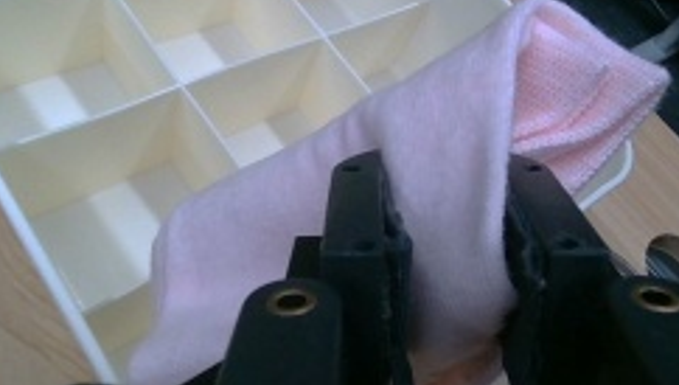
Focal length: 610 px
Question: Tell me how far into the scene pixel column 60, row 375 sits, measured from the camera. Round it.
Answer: 21 centimetres

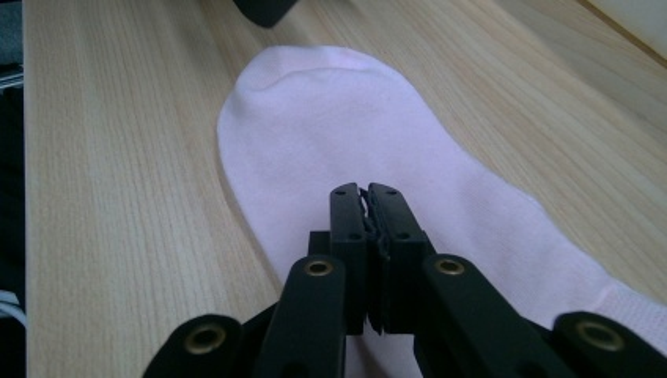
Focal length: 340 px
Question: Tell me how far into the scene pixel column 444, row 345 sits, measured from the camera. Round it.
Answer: 6 centimetres

